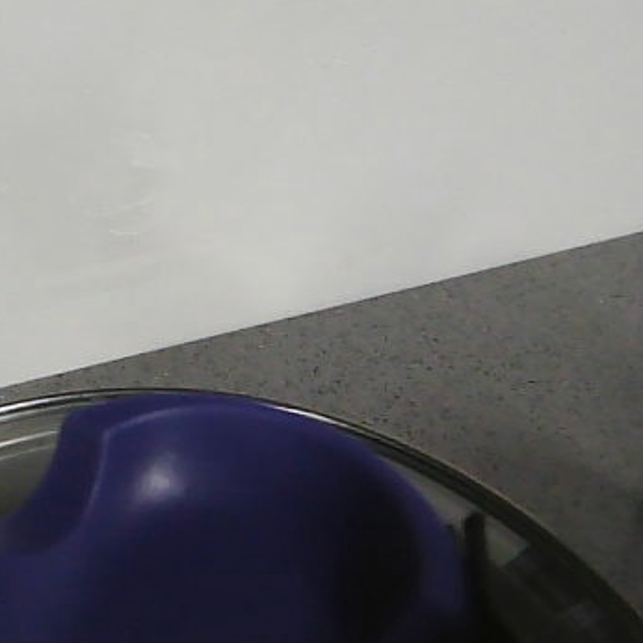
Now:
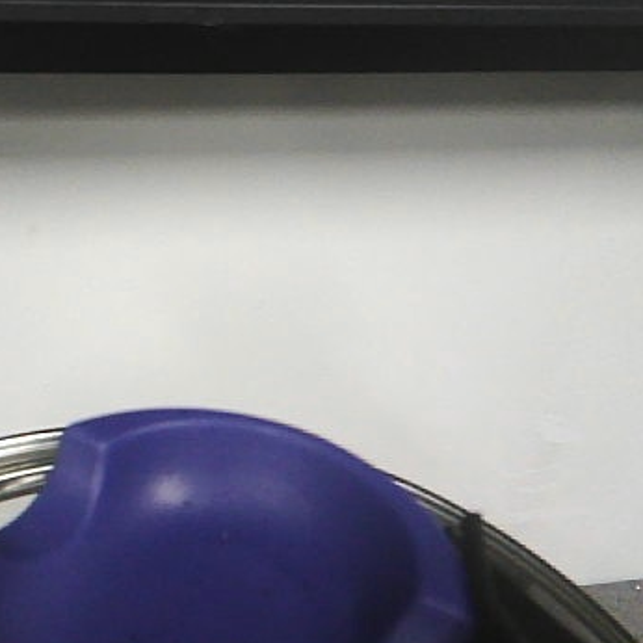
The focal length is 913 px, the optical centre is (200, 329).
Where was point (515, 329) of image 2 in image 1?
[67, 12]
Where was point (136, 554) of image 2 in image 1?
moved
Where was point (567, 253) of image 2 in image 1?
out of view
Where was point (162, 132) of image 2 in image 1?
out of view
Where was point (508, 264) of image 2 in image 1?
out of view
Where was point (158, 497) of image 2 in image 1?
moved
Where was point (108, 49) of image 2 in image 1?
out of view
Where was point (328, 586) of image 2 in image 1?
moved
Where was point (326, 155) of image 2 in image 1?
out of view
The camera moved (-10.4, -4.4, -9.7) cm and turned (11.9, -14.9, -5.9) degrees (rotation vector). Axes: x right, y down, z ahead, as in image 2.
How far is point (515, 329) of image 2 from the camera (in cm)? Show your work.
Match in image 1: (67, 12)
Lens distortion: small
With the camera's turn undone = (67, 12) rotated by (-11.9, 14.9, 5.9) degrees = (329, 214)
Disparity in x = 329 - 515 = -186 px
Pixels from centre = 329 - 200 = 129 px
Depth = (focal length * move right - pixels from centre * move ahead) / disparity = (913 * (-10.4) - 129 * (-9.7)) / (-186) = (-9495.2 - (-1251.3)) / (-186) = -8243.9 / (-186) = 44.3 cm
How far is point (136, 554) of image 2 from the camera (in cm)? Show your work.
Match in image 1: it moved, so can't triangulate
Depth: about 11.5 cm
